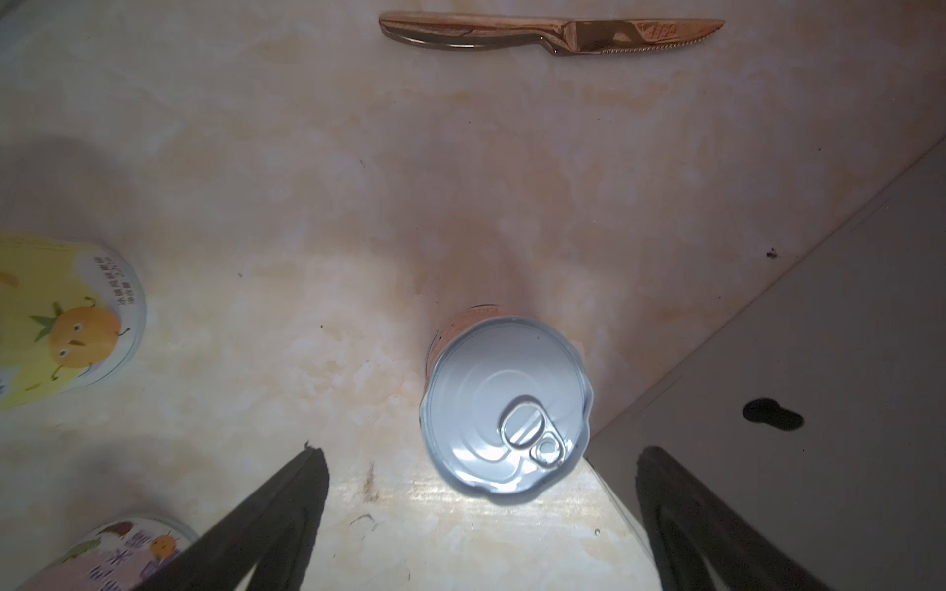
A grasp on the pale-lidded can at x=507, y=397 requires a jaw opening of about 7.1 centimetres.
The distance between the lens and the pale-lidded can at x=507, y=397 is 14.0 centimetres.
